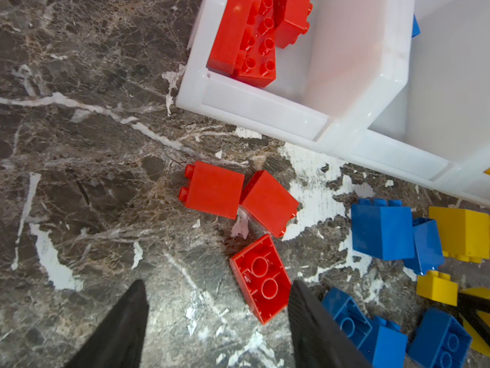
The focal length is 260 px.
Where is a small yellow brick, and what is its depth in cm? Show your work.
Location: (436, 287)
Opposite edges: (434, 300), (441, 273)
Apparent size = sqrt((441 - 434)**2 + (300 - 273)**2) = 28 px
True size ~ 2.6 cm
Depth = focal length * true size / apparent size = 260 * 2.6 / 28 = 24.1 cm
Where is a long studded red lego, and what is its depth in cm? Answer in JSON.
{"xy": [257, 265], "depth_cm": 18.8}
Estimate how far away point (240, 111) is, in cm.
17.3
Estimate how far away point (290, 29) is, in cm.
20.3
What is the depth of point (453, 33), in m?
0.239
